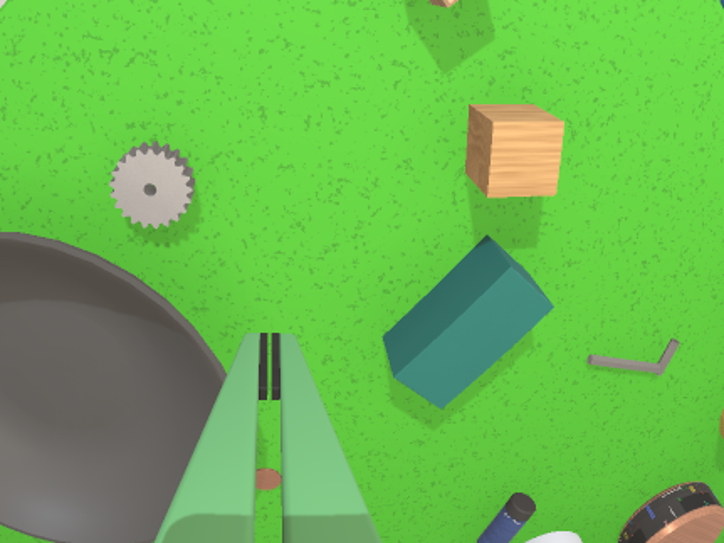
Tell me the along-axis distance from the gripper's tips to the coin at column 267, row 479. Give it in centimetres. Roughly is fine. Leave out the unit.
10
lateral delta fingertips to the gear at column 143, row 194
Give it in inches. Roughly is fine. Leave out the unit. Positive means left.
2
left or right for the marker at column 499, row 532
right
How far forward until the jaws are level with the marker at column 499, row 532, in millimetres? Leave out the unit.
86
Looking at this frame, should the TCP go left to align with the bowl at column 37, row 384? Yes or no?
Yes.
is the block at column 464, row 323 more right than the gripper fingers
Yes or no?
Yes.
